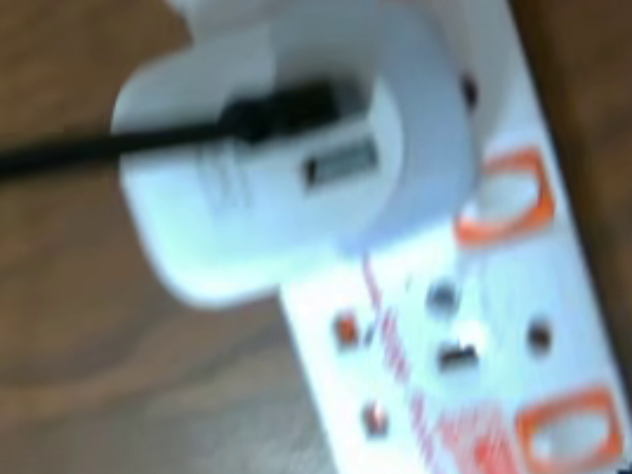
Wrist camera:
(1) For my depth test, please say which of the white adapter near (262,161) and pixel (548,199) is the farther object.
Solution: pixel (548,199)
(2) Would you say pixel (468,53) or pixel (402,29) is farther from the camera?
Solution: Pixel (468,53) is more distant.
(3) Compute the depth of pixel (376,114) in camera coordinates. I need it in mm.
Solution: It's about 135 mm away.
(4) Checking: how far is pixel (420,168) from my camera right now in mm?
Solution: About 138 mm.
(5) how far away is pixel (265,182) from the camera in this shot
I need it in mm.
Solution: 142 mm.
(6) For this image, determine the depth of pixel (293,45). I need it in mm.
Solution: It's about 137 mm away.
